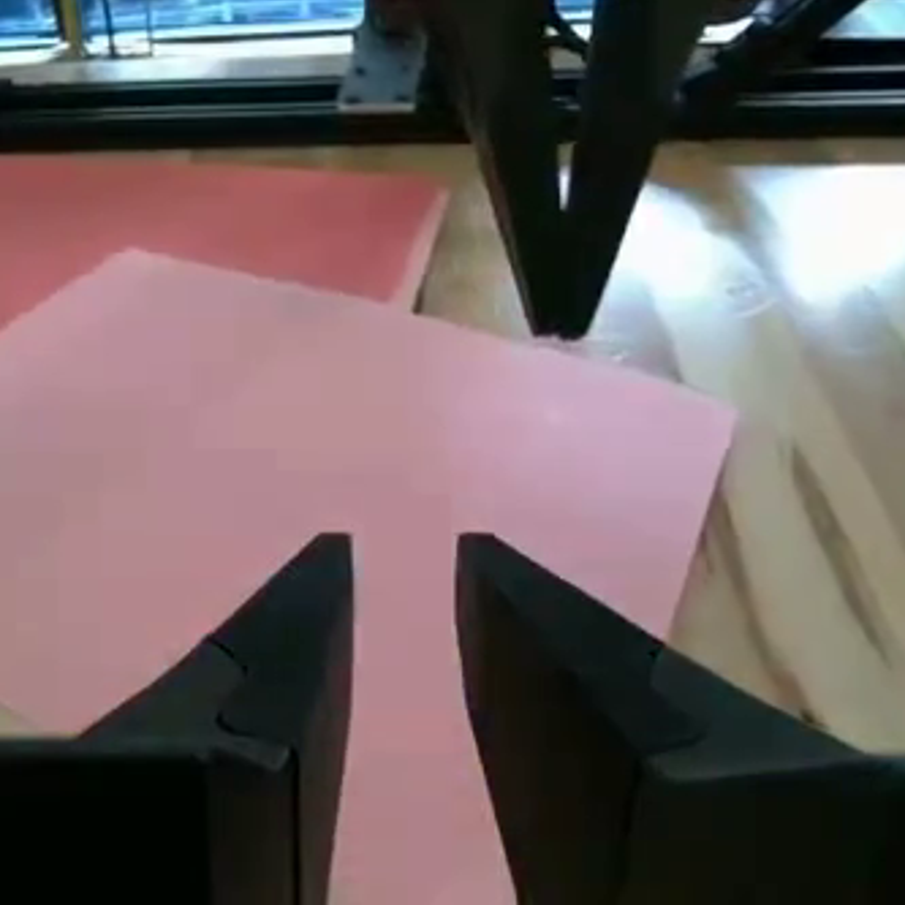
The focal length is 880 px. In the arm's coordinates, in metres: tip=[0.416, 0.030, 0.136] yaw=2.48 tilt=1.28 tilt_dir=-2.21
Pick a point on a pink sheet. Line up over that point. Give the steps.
Pink sheet: at (264, 447)
Where the gripper would land: below the image
Error right in the image ≈ -0.047 m
Error up in the image ≈ 0.194 m
Image right, in the arm's axes = (cos(yaw), sin(yaw)) = (cos(2.48), sin(2.48)) = (-0.789, 0.614)
Image up, in the arm's axes = (-sin(yaw), cos(yaw)) = (-0.614, -0.789)
Move = error right × image right + error up × image up = -0.047 × (-0.789, 0.614) + 0.194 × (-0.614, -0.789) = (-0.082, -0.182) m
Target = tip + move = (0.416, 0.030) + (-0.082, -0.182) = (0.334, -0.152) m
Length of the move = √((-0.082)² + (-0.182)²) = 0.200 m
Lined up already (within 0.02 m)? 0.200 ≥ 0.02, so no
